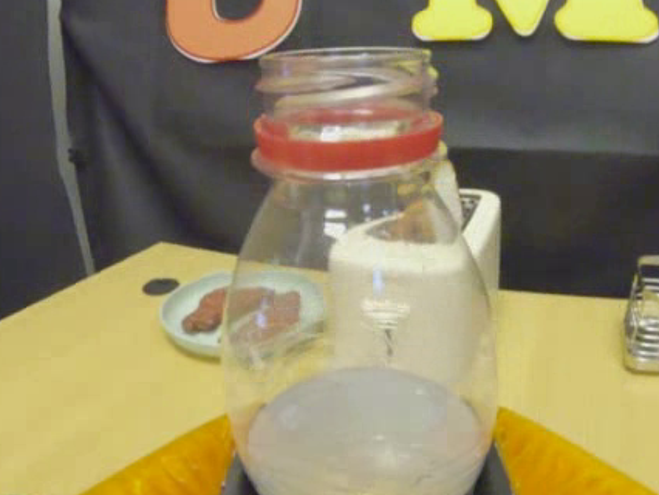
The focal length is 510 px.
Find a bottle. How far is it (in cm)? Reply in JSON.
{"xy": [358, 307], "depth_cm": 8.9}
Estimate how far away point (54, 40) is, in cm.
93.8
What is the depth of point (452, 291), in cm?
9.5
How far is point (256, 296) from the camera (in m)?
0.095
